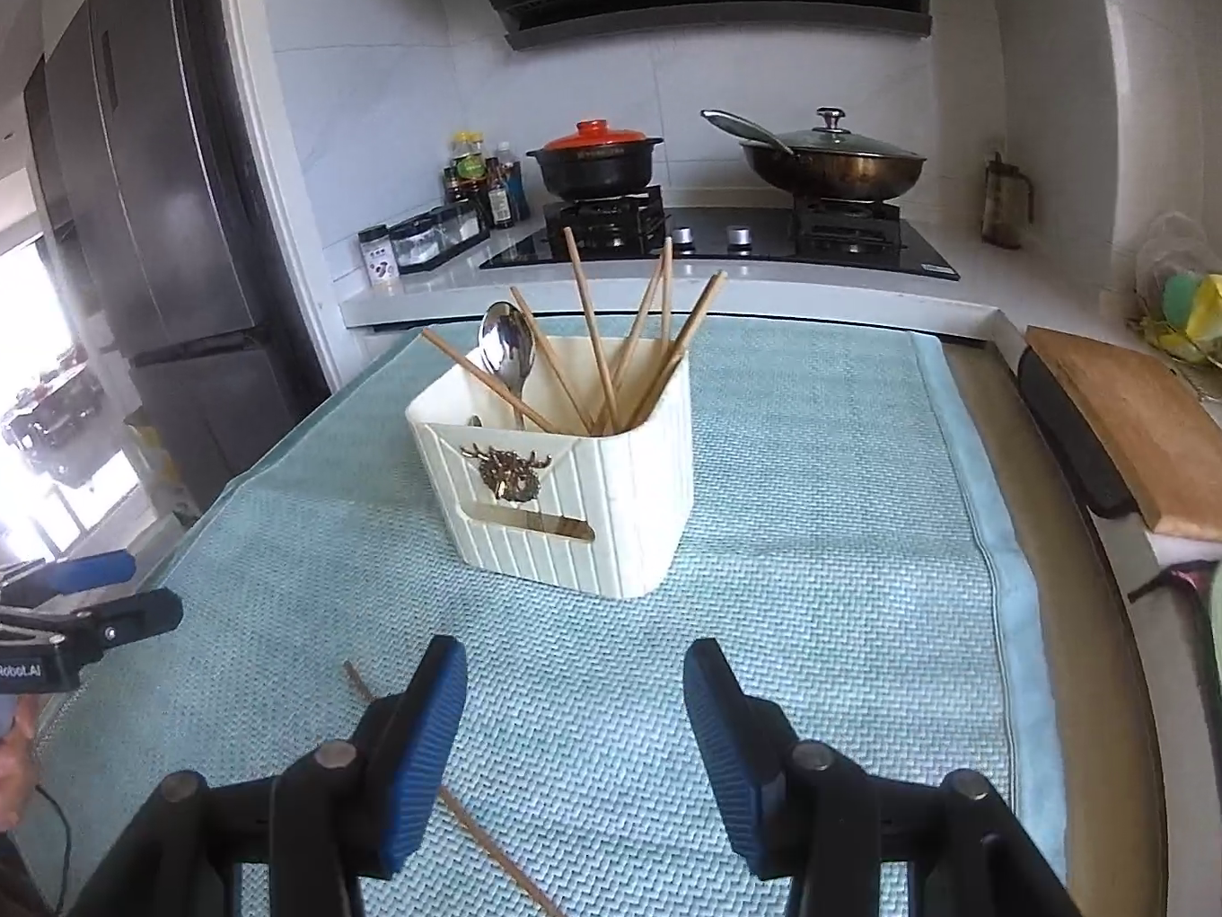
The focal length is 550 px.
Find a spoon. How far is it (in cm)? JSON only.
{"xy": [508, 352], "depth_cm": 39.3}
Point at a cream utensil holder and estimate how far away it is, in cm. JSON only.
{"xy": [568, 510], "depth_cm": 31.5}
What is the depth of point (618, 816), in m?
0.243
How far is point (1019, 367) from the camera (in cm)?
43.3
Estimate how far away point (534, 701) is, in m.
0.298
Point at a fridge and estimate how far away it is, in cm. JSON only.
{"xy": [154, 207], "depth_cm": 79.7}
